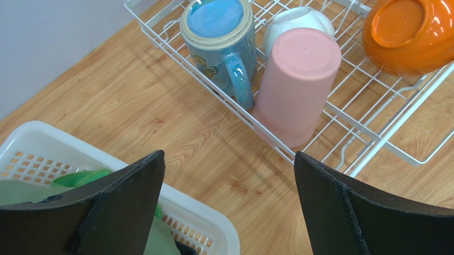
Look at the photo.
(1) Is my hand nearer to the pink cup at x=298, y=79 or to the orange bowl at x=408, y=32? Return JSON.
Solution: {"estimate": "pink cup"}
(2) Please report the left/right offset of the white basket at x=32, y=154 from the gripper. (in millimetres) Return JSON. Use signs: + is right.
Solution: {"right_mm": -289}
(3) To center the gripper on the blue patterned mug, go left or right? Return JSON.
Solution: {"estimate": "left"}
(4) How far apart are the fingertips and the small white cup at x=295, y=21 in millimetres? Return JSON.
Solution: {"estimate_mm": 226}
